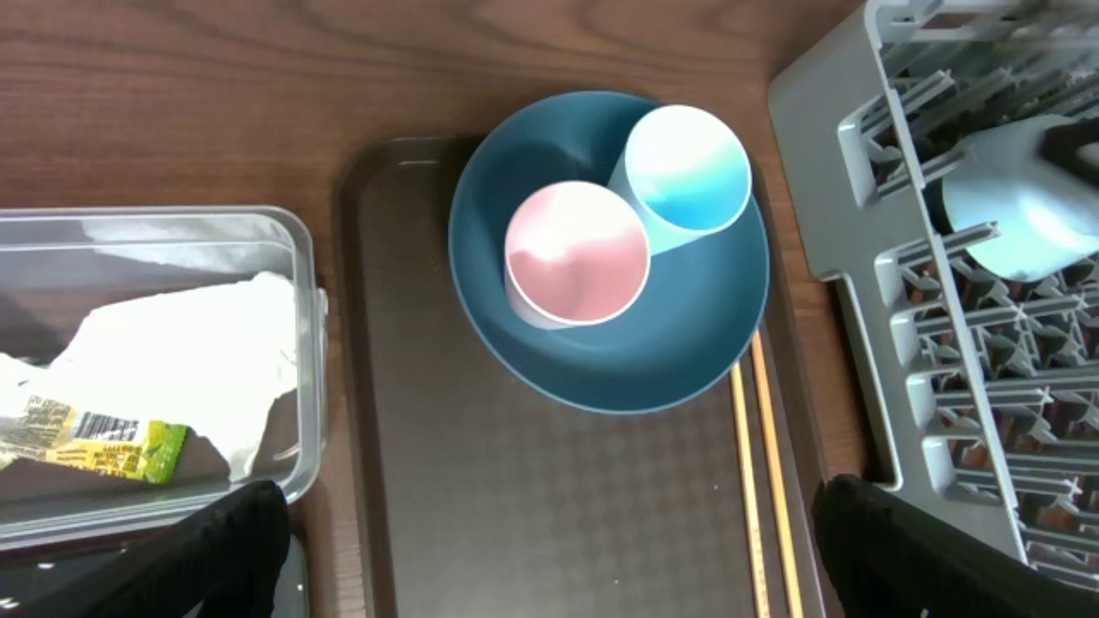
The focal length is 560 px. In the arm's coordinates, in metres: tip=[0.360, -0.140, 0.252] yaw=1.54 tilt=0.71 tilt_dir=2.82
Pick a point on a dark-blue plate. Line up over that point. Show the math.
Dark-blue plate: at (631, 366)
Spot straight below the gripper: (449, 454)
Gap right in the image ≈ 0.113 m
Gap up in the image ≈ 0.057 m
Image right, in the arm's axes = (cos(yaw), sin(yaw)) = (cos(1.54), sin(1.54)) = (0.031, 1.000)
Image up, in the arm's axes = (-sin(yaw), cos(yaw)) = (-1.000, 0.031)
Move = gap right · image right + gap up · image up = 0.113 · (0.031, 1.000) + 0.057 · (-1.000, 0.031) = (-0.053, 0.115) m
New position = tip + move = (0.360, -0.140) + (-0.053, 0.115) = (0.307, -0.025) m
Length of the move = √((-0.053)² + 0.115²) = 0.127 m
Lined up to begin with (within 0.02 m)? 0.127 ≥ 0.02, so no
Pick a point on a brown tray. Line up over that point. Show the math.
Brown tray: at (546, 508)
Spot straight below the gripper: (449, 454)
Gap right in the image ≈ 0.061 m
Gap up in the image ≈ -0.033 m
Image right, in the arm's axes = (cos(yaw), sin(yaw)) = (cos(1.54), sin(1.54)) = (0.031, 1.000)
Image up, in the arm's axes = (-sin(yaw), cos(yaw)) = (-1.000, 0.031)
Move = gap right · image right + gap up · image up = 0.061 · (0.031, 1.000) + (-0.033) · (-1.000, 0.031) = (0.035, 0.060) m
New position = tip + move = (0.360, -0.140) + (0.035, 0.060) = (0.395, -0.080) m
Length of the move = √(0.035² + 0.060²) = 0.069 m
Lined up to begin with (within 0.02 m)? 0.069 ≥ 0.02, so no
